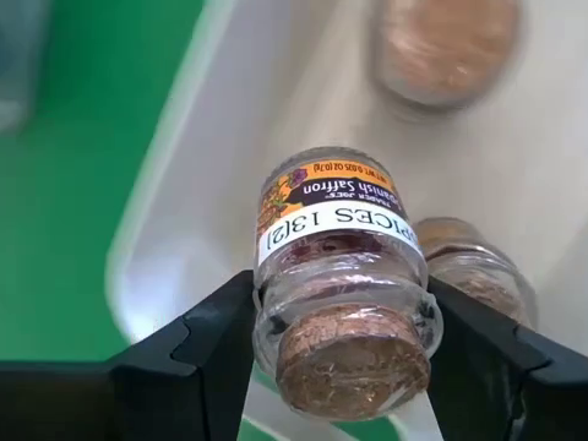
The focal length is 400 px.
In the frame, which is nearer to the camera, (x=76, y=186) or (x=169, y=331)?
(x=169, y=331)

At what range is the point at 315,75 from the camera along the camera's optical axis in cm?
15.7

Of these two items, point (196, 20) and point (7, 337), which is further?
point (7, 337)

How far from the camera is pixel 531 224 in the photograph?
0.153m

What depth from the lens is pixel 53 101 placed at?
0.189 m

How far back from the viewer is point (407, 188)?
15.9cm

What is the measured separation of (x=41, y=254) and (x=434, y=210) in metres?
0.199

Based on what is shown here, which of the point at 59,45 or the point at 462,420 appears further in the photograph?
the point at 59,45

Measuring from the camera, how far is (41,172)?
0.199 meters

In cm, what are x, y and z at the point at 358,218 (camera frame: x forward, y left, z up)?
(8.2, -1.3, 0.0)

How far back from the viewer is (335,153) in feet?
0.328

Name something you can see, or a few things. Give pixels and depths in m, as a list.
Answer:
- saffron jar [341,276]: 0.074 m

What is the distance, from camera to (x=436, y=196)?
0.157 metres

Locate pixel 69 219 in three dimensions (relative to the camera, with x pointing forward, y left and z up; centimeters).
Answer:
(20.1, 11.5, 0.0)

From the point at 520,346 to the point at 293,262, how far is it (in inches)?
1.66

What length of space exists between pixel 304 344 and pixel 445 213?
108 mm

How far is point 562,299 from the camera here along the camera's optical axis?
0.156 metres

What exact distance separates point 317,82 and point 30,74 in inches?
5.37
